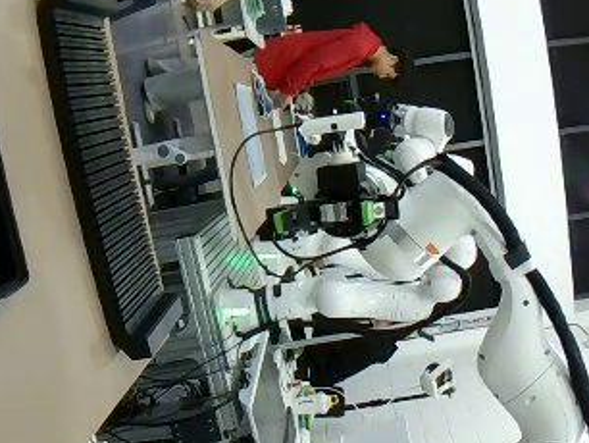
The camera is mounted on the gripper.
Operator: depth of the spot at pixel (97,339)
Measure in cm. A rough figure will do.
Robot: 81 cm
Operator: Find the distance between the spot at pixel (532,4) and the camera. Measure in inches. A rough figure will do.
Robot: 213 in
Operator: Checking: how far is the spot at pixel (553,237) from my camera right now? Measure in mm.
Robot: 5686 mm
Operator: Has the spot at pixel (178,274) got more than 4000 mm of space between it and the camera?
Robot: No
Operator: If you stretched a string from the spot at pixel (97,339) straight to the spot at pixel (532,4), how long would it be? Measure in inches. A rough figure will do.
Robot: 215 in
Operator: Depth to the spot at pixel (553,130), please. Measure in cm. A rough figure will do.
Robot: 555 cm
